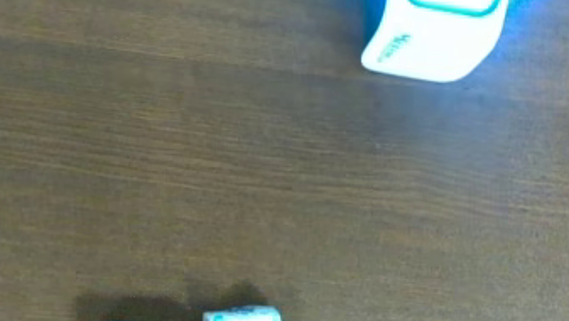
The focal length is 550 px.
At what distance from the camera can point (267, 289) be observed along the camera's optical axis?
407 millimetres

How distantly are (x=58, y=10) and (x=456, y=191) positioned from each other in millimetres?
352

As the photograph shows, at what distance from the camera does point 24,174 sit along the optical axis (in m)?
0.383

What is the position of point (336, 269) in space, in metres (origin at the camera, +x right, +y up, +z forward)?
(0.038, -0.083, 0.426)

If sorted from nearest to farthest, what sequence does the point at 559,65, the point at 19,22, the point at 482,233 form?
1. the point at 19,22
2. the point at 482,233
3. the point at 559,65

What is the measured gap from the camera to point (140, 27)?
1.442ft

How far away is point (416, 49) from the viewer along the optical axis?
0.451 meters

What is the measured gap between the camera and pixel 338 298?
420 mm

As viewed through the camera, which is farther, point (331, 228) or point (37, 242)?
point (331, 228)

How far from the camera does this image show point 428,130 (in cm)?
47.9

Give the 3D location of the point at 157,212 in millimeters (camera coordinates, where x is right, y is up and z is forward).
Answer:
(-95, -39, 402)

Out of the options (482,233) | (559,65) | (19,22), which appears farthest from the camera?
(559,65)

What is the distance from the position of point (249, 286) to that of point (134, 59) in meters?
0.199

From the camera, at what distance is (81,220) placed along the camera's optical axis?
0.385 metres

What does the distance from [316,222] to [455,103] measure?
0.526ft

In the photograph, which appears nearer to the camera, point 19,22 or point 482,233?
point 19,22

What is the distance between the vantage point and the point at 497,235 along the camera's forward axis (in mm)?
469

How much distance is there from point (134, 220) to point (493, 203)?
0.289m

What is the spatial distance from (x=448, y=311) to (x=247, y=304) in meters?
0.157

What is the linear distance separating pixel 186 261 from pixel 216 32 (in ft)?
0.617

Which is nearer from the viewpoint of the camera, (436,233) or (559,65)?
(436,233)

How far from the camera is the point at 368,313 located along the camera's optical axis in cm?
42.3

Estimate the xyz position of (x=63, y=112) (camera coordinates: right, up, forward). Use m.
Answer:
(-0.169, 0.038, 0.403)
